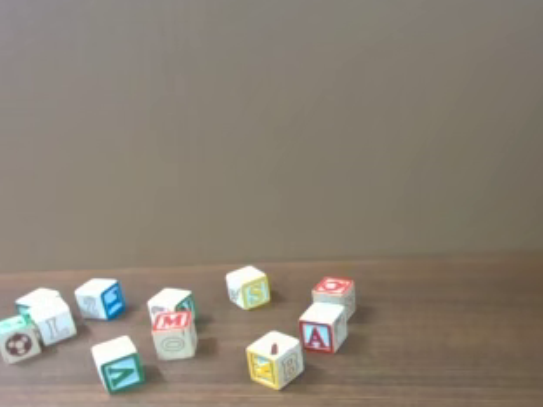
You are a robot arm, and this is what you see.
Ignore everything else; how wide is the white cube at (274, 353) (centimetres)? A rough figure will do.
4
